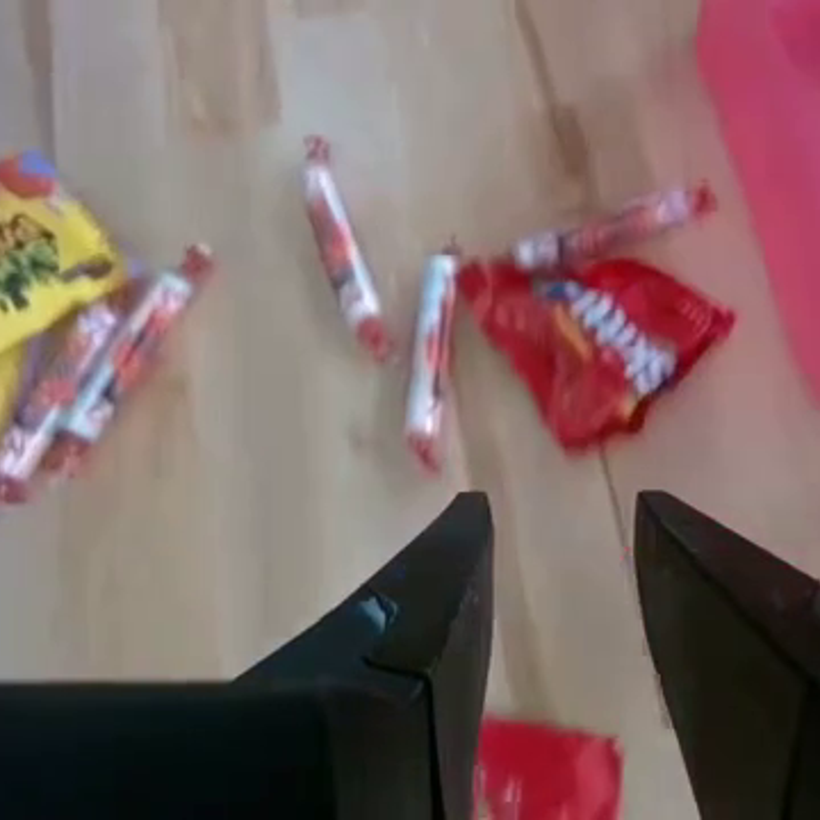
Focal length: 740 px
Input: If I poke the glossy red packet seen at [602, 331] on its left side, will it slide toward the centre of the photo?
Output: No
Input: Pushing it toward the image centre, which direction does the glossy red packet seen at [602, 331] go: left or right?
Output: Left
